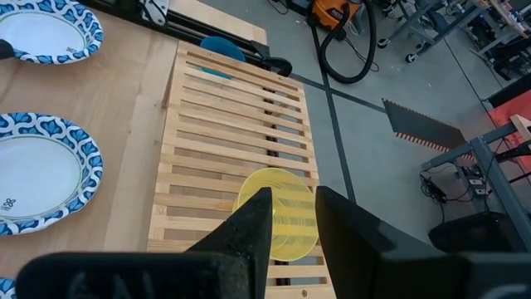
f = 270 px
How far must the arm move sideways so the gripper is aligned with the yellow bowl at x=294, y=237 in centimeters? A rough figure will do. Don't use digits.
right by three centimetres
Please estimate how far the yellow bowl lies ahead of the gripper tips along its pointing axis. I need it in centimeters. A rough figure will do. Don't use digits.
twenty centimetres
vertical offset, wrist-cam image, gripper line to the yellow bowl
I need it in centimeters. A rough figure will do. Don't use digits.
down by eighteen centimetres
